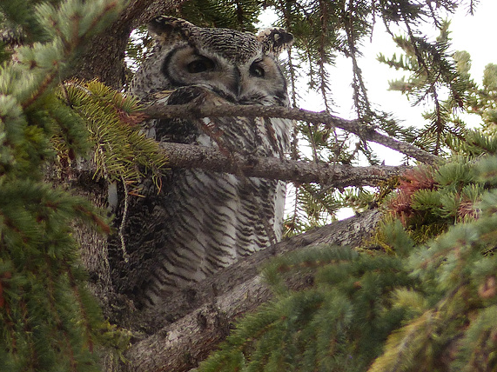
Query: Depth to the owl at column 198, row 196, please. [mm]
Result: Around 1277 mm.
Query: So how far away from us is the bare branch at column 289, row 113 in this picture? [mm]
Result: It's about 999 mm away.
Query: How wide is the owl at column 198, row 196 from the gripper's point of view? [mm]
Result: That'd be about 214 mm.
